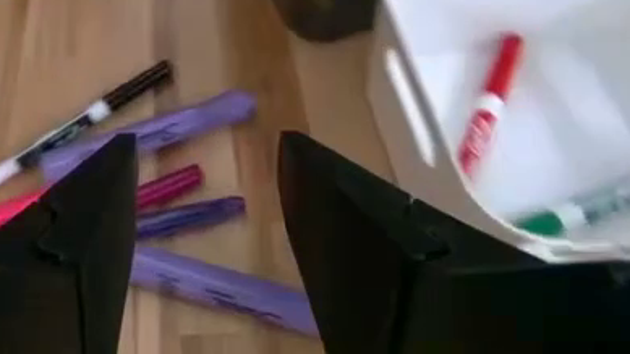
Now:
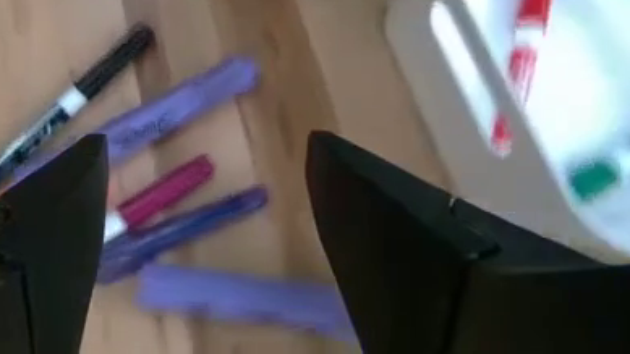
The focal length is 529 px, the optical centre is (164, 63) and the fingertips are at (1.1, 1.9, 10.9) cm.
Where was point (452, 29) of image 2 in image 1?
[400, 71]
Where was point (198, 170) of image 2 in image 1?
[189, 176]
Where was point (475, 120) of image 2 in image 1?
[418, 149]
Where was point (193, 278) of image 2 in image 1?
[175, 264]
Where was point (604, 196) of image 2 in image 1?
[551, 237]
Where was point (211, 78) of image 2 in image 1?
[212, 104]
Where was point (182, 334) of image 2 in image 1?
[154, 312]
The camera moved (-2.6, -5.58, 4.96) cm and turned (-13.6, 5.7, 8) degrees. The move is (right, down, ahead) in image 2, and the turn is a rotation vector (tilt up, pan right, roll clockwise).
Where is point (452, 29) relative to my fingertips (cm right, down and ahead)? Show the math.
Same point in image 1: (400, 71)
Lens distortion: small
Corrected for the turn = (400, 71) rotated by (13.6, -5.7, -8) degrees = (336, -84)
Disparity in x = 336 - 452 = -116 px
Pixels from centre = 336 - 164 = 172 px
Depth = (focal length · move right - pixels from centre · move ahead) / disparity = (529 · (-2.6) - 172 · 4.96) / (-116) = (-1375.4 - 853.12) / (-116) = -2228.52 / (-116) = 19.2 cm
Right of the camera ≈ 10.6 cm
Down from the camera ≈ -1.2 cm
From the fingertips = (right, down, depth) - fingertips = (10.6, -1.2, 19.2) - (1.1, 1.9, 10.9) = (9.5, -3.1, 8.3) cm
Between the fingers? no
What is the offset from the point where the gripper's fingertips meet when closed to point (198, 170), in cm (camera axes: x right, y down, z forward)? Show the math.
Same point in image 1: (189, 176)
Lens distortion: small
Corrected for the turn = (189, 176) rotated by (13.6, -5.7, -8) degrees = (143, 48)
Disparity in y = 48 - 170 = -122 px
Pixels from centre = 48 - 63 = -15 px
Depth = (focal length · move down - pixels from centre · move ahead) / disparity = (529 · (-5.58) - (-15) · 4.96) / (-122) = (-2951.82 - (-74.4)) / (-122) = -2877.42 / (-122) = 23.6 cm
Right of the camera = (x - centre x) · depth / focal length = (198 - 164) · 23.6 / 529 = 1.5 cm
Down from the camera = (y - centre y) · depth / focal length = (170 - 63) · 23.6 / 529 = 4.8 cm
From the fingertips = (right, down, depth) - fingertips = (1.5, 4.8, 23.6) - (1.1, 1.9, 10.9) = (0.4, 2.9, 12.7) cm
Between the fingers? no
